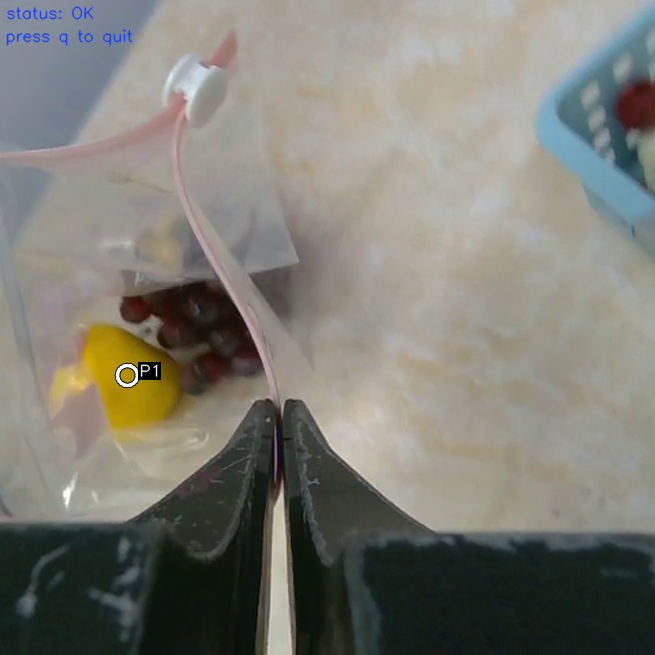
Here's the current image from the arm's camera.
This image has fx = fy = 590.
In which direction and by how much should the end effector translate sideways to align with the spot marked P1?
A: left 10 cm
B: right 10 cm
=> A: left 10 cm
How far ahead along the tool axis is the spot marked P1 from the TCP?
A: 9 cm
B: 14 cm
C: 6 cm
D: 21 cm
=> B: 14 cm
